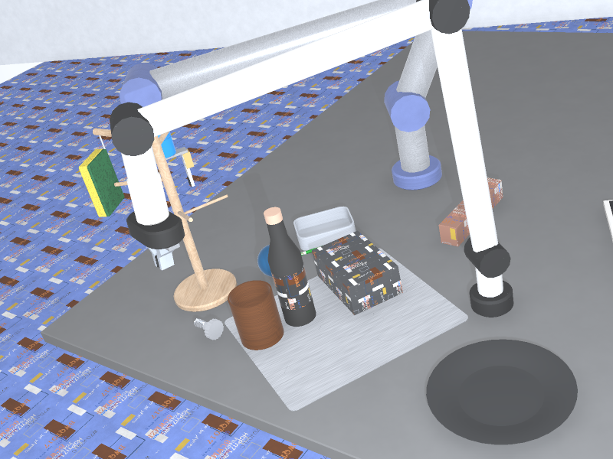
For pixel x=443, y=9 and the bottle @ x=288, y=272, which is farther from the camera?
The bottle @ x=288, y=272.
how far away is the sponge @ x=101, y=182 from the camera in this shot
1.47 m.
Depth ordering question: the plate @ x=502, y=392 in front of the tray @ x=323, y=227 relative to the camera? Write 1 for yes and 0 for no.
1
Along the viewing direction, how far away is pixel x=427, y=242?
1.57 m.
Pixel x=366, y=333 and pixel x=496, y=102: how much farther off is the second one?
0.69 m.
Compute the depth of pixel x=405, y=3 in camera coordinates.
1.56 m.
